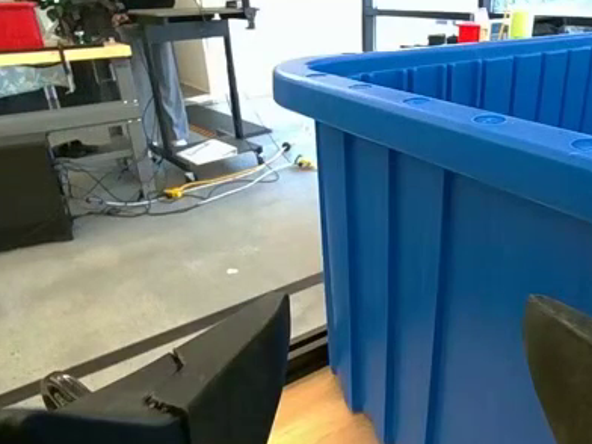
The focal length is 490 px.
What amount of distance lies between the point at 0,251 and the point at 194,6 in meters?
1.706

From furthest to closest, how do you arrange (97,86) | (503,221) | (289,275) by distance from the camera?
1. (97,86)
2. (289,275)
3. (503,221)

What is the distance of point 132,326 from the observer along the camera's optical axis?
1.822 metres

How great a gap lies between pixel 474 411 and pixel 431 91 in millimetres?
170

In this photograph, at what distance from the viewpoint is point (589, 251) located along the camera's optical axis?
0.384ft

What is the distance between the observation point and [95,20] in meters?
2.784

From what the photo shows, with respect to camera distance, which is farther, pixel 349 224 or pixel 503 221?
pixel 349 224

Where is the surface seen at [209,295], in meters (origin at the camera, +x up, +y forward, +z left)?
(-0.287, 1.967, 0.331)

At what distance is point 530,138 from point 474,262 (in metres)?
0.055

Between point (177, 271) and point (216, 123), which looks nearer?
point (177, 271)

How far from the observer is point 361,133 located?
173 millimetres

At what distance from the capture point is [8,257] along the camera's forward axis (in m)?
2.364

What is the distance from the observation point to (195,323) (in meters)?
1.807

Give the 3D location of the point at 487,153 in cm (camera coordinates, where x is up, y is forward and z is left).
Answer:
(1.8, 12.3, -5.0)

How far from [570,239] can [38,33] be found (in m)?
2.731

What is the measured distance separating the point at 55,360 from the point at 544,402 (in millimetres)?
1842

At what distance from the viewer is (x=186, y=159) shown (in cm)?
313.4

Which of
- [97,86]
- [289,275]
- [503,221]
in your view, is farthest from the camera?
[97,86]

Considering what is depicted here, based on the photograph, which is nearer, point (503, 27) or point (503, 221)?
point (503, 221)

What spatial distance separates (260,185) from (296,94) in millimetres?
2830

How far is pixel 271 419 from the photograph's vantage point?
0.091 m

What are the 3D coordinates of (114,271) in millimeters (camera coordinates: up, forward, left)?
(-211, 2198, 764)

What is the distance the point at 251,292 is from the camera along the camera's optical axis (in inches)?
77.43
